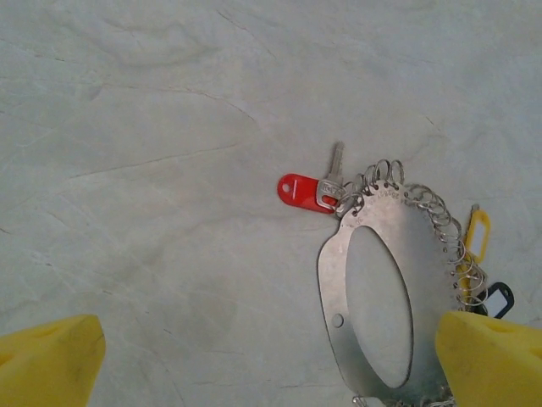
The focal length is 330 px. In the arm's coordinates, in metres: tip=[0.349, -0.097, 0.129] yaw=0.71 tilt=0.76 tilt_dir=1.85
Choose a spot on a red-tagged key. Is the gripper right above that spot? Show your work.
Red-tagged key: at (296, 190)
Where the gripper would land: (196, 305)
Offset right in the image ≈ 0.065 m
Offset up in the image ≈ 0.074 m
Image right, in the arm's axes = (cos(yaw), sin(yaw)) = (cos(0.71), sin(0.71)) = (0.758, 0.652)
Image up, in the arm's axes = (-sin(yaw), cos(yaw)) = (-0.652, 0.758)
Move = offset right · image right + offset up · image up = 0.065 · (0.758, 0.652) + 0.074 · (-0.652, 0.758) = (0.001, 0.098) m
New position = tip + move = (0.349, -0.097) + (0.001, 0.098) = (0.350, 0.001) m
Distance to move = √(0.001² + 0.098²) = 0.098 m
Lined up (within 0.02 m)? 0.098 ≥ 0.02, so no
